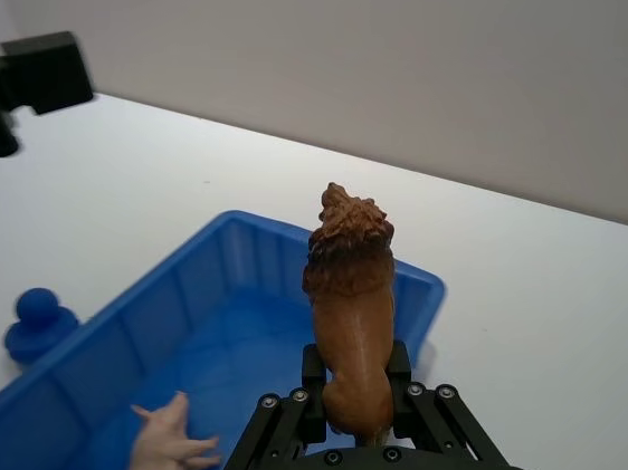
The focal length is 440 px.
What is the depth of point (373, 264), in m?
0.157
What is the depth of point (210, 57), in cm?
58.6
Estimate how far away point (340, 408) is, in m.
0.146
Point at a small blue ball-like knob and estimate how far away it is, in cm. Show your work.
Pixel: (37, 305)
Edge pixels: (37, 288), (37, 327)
Apparent size = 327 − 288 = 39 px
True size ≈ 2.7 cm
Distance = focal length × true size ÷ apparent size = 440 × 2.7 ÷ 39 = 30.5 cm
